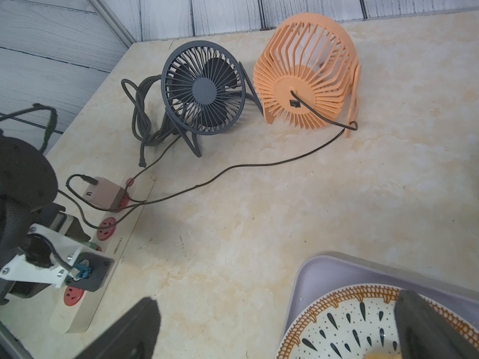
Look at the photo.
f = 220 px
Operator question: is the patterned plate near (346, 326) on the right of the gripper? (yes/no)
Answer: yes
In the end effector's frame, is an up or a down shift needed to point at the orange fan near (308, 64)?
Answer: up
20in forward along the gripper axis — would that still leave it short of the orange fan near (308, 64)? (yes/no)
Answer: no
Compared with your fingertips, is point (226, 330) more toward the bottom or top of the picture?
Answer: bottom
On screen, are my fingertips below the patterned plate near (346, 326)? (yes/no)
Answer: no
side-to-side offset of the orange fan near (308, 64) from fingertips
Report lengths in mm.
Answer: right: 53mm
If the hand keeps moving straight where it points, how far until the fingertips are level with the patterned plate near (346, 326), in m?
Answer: approximately 0.071m
